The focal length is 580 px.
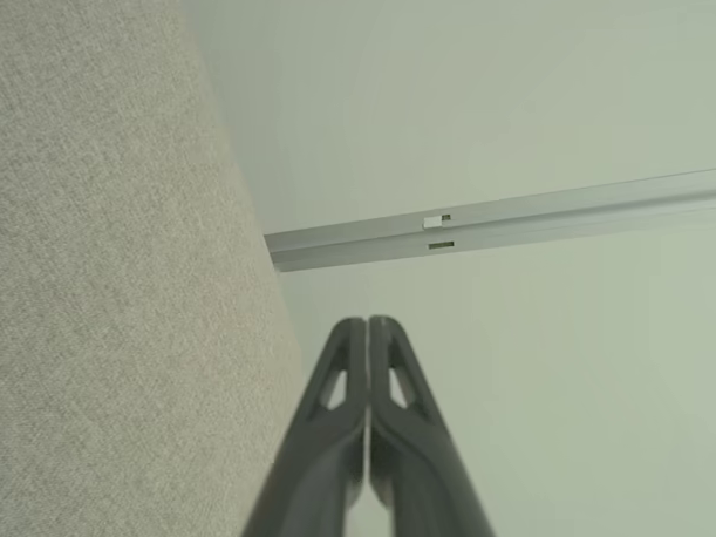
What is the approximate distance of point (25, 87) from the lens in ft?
0.66

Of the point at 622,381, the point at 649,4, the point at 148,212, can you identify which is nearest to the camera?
the point at 148,212

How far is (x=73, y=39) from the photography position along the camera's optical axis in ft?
0.76

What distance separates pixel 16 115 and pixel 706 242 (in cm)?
69.2

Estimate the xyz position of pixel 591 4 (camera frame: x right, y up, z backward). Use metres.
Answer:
(0.220, 0.249, -0.554)

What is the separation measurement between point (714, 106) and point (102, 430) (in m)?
0.63

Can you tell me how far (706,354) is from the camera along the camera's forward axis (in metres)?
0.73

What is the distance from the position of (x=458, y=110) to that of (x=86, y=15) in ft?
1.50

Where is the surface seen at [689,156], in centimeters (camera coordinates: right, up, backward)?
(35.0, 11.8, -61.2)

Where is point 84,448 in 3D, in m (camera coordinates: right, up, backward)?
(-0.099, -0.065, -0.202)

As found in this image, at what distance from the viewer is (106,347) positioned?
0.729 ft

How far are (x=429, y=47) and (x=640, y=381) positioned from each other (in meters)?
0.51

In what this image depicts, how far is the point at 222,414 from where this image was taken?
1.017 feet

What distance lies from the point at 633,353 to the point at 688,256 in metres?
0.15

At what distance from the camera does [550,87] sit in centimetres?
60.2

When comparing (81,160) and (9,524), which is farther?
(81,160)

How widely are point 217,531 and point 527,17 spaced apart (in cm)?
53.1

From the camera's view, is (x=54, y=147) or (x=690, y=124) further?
(x=690, y=124)

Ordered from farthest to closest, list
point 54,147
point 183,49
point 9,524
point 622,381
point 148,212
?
point 622,381, point 183,49, point 148,212, point 54,147, point 9,524

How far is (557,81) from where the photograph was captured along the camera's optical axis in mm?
598

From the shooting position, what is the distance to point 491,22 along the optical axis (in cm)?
58.0

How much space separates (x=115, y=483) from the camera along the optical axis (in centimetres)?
21.5
